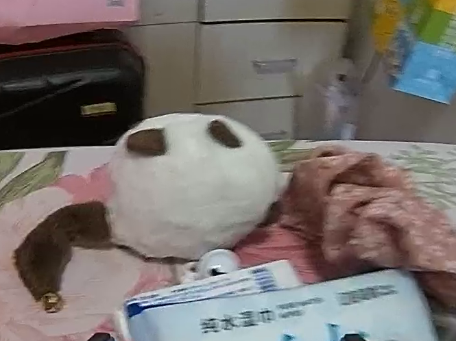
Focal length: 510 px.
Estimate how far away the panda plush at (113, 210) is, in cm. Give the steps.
Physical size: about 12.5 cm
Opposite edges: (19, 245), (271, 153)
Size in pixels = sqrt((271 - 19)^2 + (245 - 153)^2) = 268 px
Depth = focal length * physical size / size in pixels = 510 * 12.5 / 268 = 23.8 cm
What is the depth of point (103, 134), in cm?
77.5
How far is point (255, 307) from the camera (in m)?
0.181
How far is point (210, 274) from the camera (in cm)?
23.0
